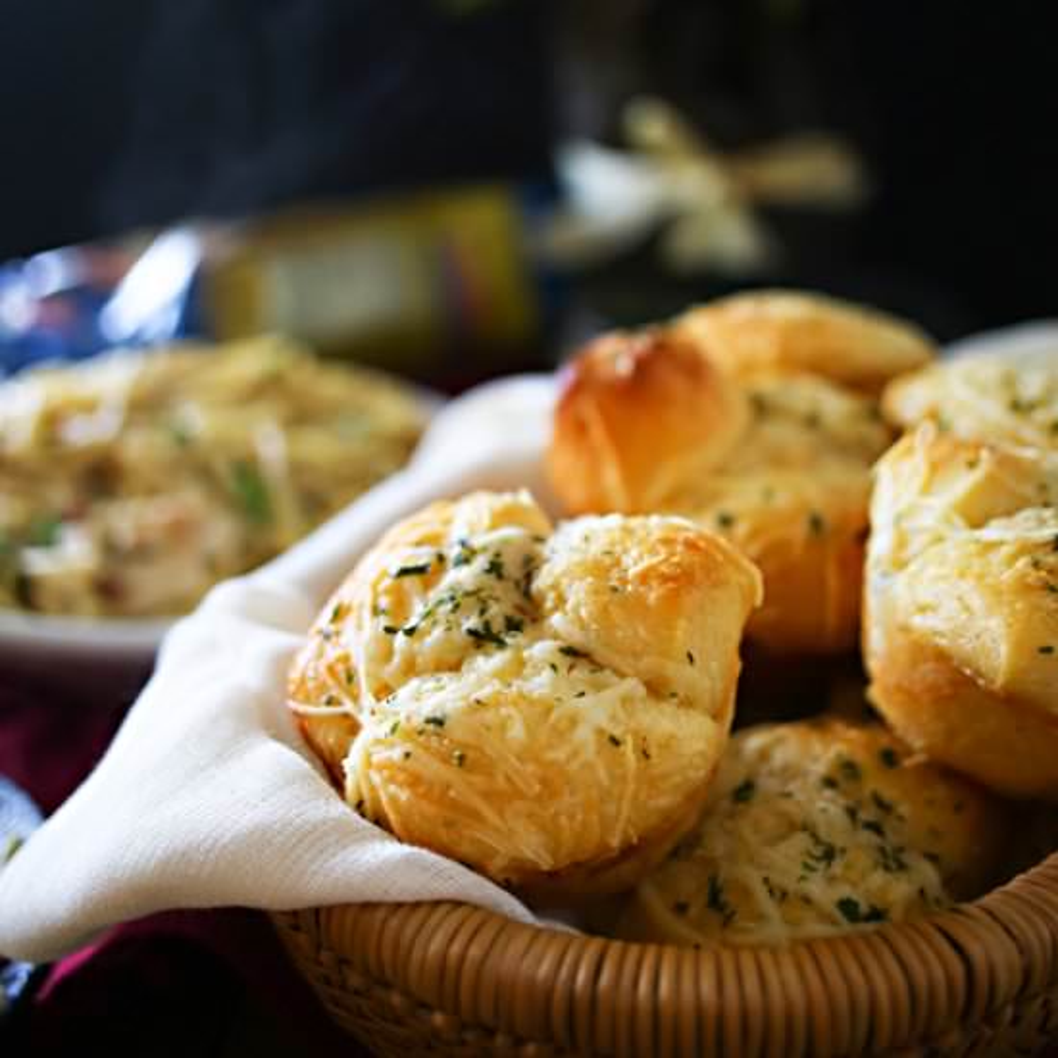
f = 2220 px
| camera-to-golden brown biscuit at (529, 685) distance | 35.1 centimetres |
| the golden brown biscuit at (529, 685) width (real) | 7.2 centimetres |
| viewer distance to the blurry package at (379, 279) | 64.5 centimetres |
